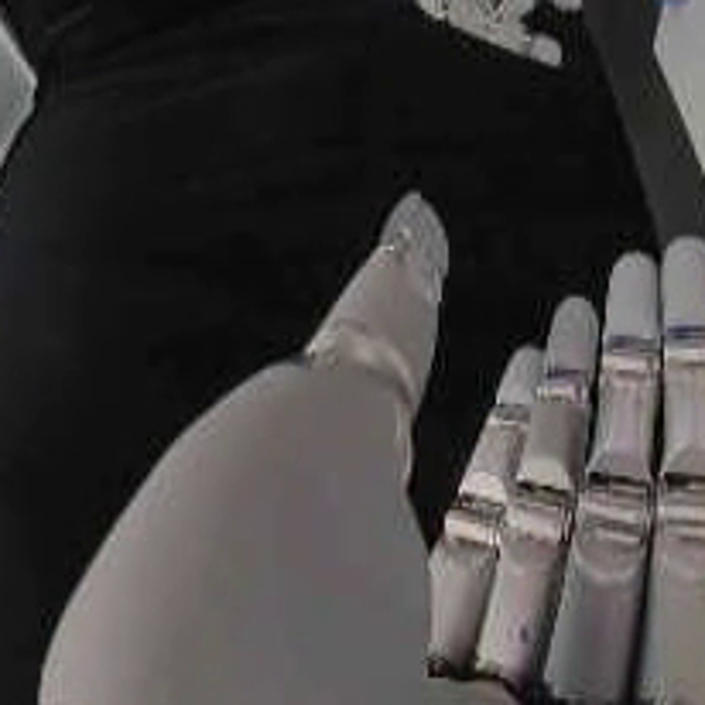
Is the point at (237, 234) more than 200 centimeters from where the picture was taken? No
